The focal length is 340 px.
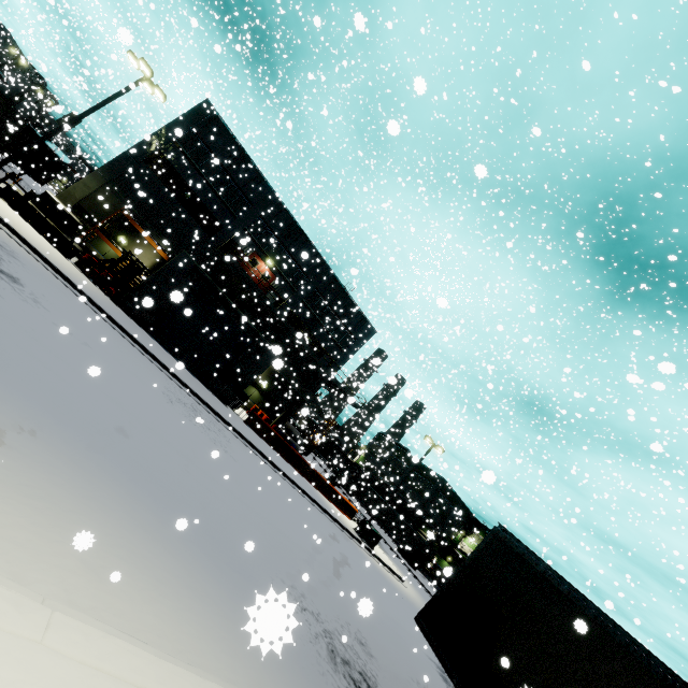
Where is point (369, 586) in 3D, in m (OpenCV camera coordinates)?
(1.18, 11.31, 16.05)

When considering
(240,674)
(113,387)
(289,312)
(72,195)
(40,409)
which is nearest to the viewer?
(240,674)

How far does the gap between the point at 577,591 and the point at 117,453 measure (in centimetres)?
924

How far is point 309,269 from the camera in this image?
32.8m

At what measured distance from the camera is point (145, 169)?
85.4 feet

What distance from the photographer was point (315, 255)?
1293 inches

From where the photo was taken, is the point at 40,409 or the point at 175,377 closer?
the point at 40,409

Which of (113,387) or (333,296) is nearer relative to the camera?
(113,387)

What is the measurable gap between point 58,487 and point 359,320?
3190 centimetres

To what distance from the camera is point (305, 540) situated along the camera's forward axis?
44.1 feet

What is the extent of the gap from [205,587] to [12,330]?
678 cm

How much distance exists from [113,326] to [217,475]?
934cm

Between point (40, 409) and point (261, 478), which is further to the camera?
point (261, 478)

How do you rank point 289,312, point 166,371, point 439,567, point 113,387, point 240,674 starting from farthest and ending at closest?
1. point 439,567
2. point 289,312
3. point 166,371
4. point 113,387
5. point 240,674

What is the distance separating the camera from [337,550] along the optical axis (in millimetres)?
16516

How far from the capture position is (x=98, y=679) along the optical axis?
295 cm

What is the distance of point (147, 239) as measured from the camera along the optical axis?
82.0 ft

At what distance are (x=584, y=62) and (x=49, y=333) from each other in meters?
12.6

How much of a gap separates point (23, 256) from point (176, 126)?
18985 millimetres

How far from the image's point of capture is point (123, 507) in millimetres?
5652

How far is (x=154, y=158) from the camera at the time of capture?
85.9 ft

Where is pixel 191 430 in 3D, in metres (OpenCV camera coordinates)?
(-5.61, 3.19, 12.70)

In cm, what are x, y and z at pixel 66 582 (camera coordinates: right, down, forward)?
(-305, 261, 377)
